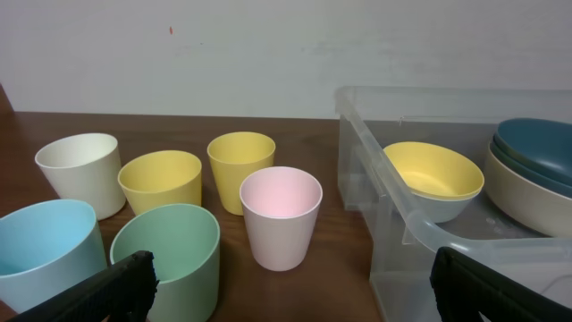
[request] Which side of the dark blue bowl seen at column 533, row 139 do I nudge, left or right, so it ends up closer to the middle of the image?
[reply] Right.
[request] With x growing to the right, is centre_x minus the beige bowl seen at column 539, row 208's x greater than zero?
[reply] No.
